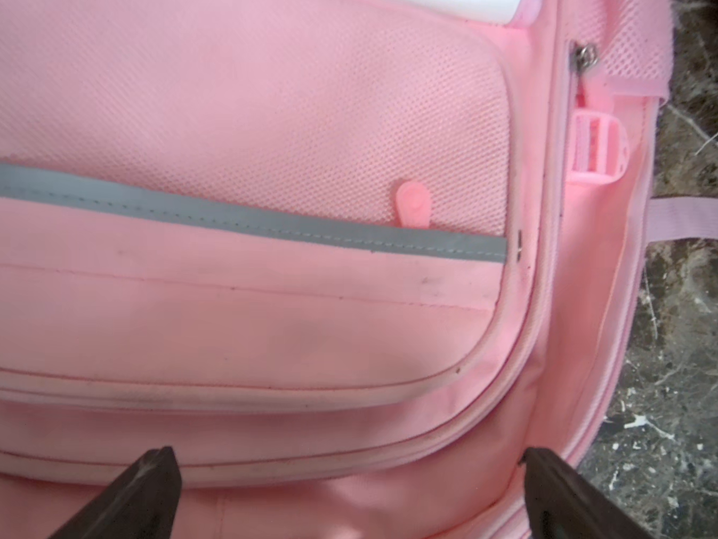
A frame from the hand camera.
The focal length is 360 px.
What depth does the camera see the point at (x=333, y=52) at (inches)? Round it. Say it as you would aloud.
five inches
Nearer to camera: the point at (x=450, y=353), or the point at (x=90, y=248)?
the point at (x=90, y=248)
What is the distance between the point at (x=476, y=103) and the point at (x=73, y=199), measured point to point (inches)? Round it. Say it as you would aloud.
five inches
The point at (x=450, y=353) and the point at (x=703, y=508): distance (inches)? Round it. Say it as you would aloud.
eight inches
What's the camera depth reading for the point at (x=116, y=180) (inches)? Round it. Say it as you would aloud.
four inches
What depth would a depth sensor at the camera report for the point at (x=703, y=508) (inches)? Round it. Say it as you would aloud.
eight inches
